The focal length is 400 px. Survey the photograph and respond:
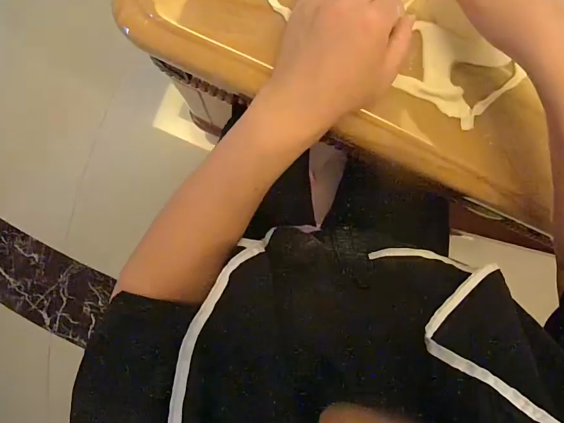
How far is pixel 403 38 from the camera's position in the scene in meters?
0.251

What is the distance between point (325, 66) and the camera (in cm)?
23.9

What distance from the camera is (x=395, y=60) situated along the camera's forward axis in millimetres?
250

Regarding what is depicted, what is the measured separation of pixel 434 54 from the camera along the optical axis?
0.292 m

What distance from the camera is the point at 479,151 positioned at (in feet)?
1.027

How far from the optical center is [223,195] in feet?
0.900

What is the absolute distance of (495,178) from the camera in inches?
12.62

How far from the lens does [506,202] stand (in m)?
0.329
